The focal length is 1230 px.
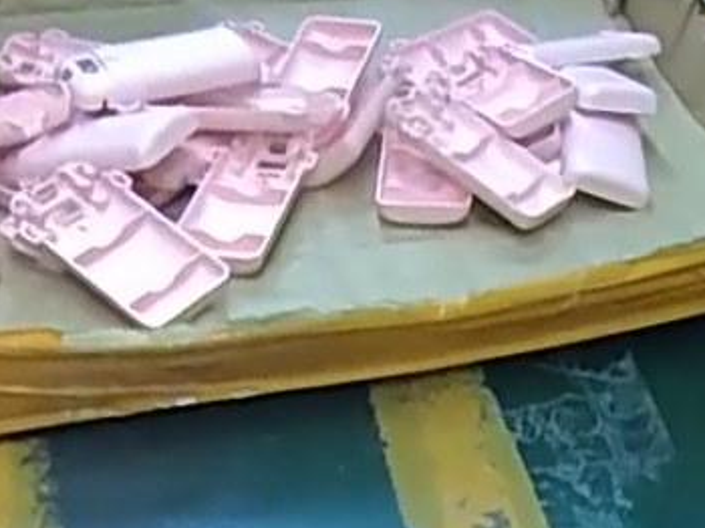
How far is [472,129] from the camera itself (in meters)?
0.611

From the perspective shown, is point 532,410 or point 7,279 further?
point 7,279

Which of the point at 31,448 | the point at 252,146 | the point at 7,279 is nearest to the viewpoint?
the point at 31,448

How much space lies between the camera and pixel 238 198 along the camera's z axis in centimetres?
58.4

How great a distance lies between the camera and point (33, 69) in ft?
2.279

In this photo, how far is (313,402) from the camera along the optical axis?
0.485m

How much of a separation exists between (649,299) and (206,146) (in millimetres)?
233

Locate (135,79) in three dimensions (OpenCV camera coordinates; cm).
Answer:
(-10.2, -8.7, 59.0)

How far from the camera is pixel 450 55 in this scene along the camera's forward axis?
703 mm

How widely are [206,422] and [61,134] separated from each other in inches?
7.35

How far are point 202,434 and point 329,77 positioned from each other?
25.0 centimetres

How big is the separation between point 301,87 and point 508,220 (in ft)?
0.460

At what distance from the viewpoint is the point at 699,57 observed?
2.180 feet

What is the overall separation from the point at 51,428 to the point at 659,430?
0.232 meters

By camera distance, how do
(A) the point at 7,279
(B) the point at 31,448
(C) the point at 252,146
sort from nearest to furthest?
(B) the point at 31,448, (A) the point at 7,279, (C) the point at 252,146

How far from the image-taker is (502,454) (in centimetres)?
46.8

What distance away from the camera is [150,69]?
1.974 feet

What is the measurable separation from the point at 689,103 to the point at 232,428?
34.3cm

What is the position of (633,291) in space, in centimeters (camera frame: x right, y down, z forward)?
(11.1, 1.1, 47.8)

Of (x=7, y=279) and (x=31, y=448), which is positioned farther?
(x=7, y=279)

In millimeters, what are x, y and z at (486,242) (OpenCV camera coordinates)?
(63, -10, 569)

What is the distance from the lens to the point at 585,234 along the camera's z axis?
58.5cm

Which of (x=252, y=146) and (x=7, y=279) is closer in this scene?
(x=7, y=279)
